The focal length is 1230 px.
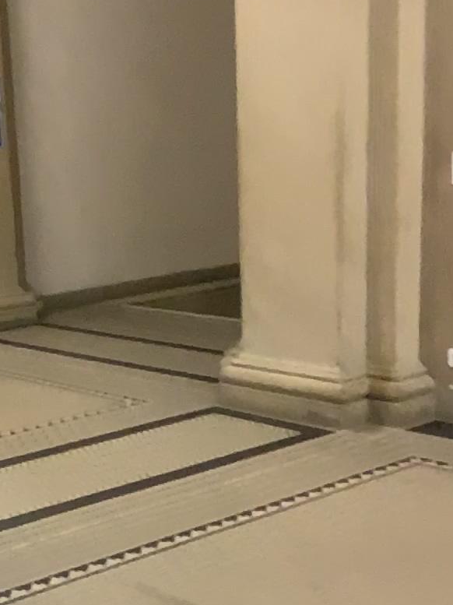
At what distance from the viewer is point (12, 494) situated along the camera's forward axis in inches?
185

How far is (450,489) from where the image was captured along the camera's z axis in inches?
186

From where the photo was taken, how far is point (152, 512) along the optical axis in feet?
14.8

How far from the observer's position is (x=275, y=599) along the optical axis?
12.2ft
